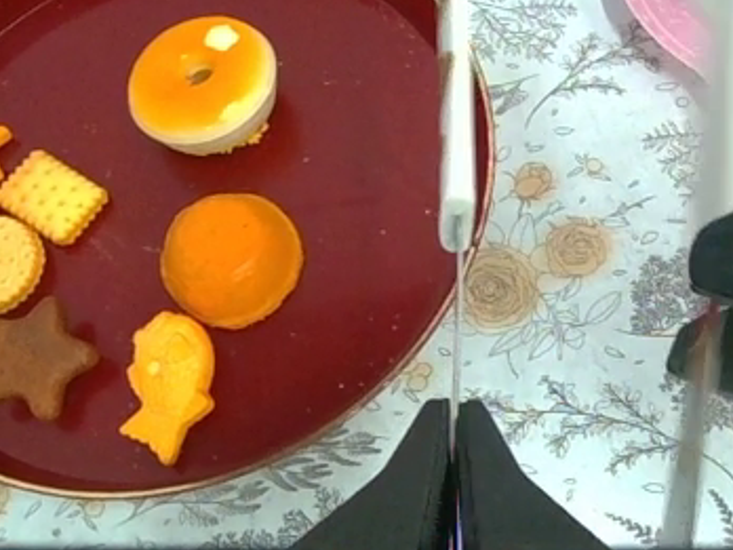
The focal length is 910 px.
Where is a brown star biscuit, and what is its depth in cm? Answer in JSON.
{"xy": [43, 355], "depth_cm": 37.7}
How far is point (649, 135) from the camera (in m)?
0.427
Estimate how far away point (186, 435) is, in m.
0.379
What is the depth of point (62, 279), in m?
0.411
